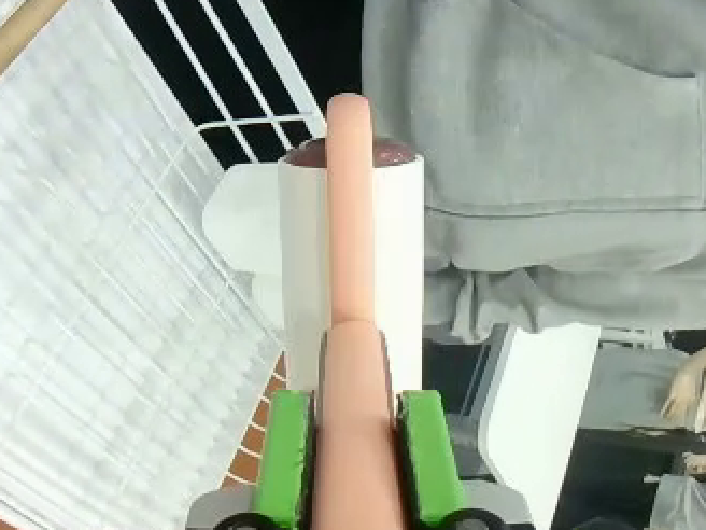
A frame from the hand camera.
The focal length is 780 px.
The z-distance from the camera to the surface at [7, 300] is 463 mm.
The z-distance from the camera to the surface at [364, 526] is 116 mm.
The z-distance from the camera to the surface at [483, 498] is 117 mm.
The z-distance from the camera to the surface at [601, 352] is 2043 mm.
The z-distance from the camera to the surface at [33, 472] is 488 mm.
The z-distance from the camera to the surface at [212, 324] is 645 mm.
